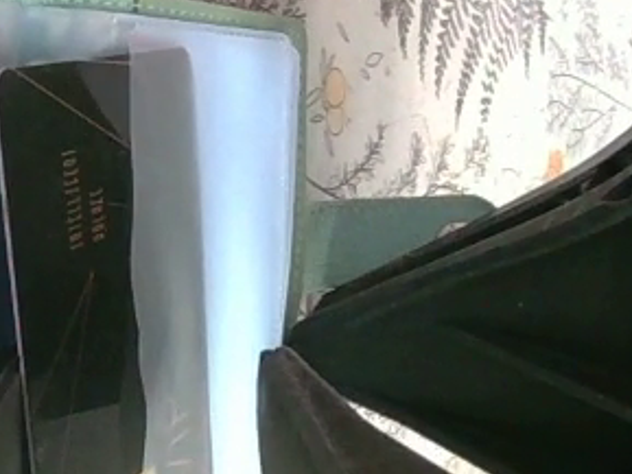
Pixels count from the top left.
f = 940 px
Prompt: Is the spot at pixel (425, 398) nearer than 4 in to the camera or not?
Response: no

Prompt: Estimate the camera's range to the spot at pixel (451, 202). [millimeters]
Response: 253 mm

